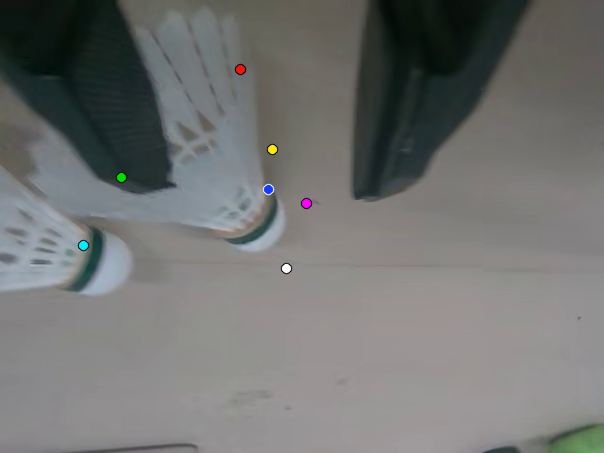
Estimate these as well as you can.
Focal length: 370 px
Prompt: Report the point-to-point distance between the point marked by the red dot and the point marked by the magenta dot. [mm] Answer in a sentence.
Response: The distance of the point marked by the red dot from the point marked by the magenta dot is about 58 mm.

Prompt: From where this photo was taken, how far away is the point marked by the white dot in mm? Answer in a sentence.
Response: The point marked by the white dot lies at roughly 168 mm from the camera.

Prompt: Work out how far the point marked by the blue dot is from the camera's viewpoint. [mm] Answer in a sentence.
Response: Looking through the camera, the point marked by the blue dot is about 135 mm away.

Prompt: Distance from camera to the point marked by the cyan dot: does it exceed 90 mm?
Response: Yes

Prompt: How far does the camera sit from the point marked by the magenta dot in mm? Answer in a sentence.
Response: The distance from the camera to the point marked by the magenta dot comes out to 144 mm.

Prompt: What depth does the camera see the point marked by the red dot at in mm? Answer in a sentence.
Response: Looking through the camera, the point marked by the red dot is about 100 mm away.

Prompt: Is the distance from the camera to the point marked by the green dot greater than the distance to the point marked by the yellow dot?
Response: No

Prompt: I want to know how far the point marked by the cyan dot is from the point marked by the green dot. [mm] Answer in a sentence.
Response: Measured point to point, the point marked by the cyan dot and the point marked by the green dot are 74 mm apart.

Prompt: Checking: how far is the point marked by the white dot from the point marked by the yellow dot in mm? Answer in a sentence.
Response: From the point marked by the white dot to the point marked by the yellow dot it is 63 mm.

